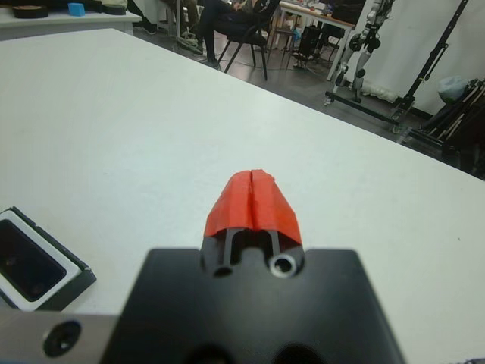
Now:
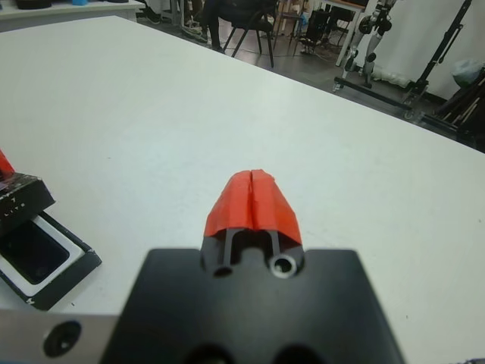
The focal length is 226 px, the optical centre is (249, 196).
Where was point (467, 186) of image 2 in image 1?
[447, 204]
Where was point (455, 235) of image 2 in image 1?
[433, 252]
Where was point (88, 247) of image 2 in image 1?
[85, 265]
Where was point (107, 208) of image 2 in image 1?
[103, 224]
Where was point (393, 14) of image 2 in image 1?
[382, 33]
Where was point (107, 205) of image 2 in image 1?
[103, 222]
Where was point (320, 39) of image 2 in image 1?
[312, 54]
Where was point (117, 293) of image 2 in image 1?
[112, 310]
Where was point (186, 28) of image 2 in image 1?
[181, 39]
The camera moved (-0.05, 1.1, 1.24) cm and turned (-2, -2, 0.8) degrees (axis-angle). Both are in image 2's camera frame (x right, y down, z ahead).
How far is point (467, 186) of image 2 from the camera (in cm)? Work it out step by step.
Same point in image 1: (447, 204)
Lens distortion: small
Without the rotation = (447, 204) rotated by (2, 2, -0.8) degrees = (461, 193)
Parallax in y = 193 − 186 = 7 px, too small to triangulate
Estimated depth ≈ 34.0 cm
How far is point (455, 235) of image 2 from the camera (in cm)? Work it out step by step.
Same point in image 1: (433, 252)
Lens distortion: small
Without the rotation = (433, 252) rotated by (2, 2, -0.8) degrees = (446, 243)
Parallax in x = 446 − 455 = -9 px, too small to triangulate
Estimated depth ≈ 26.5 cm
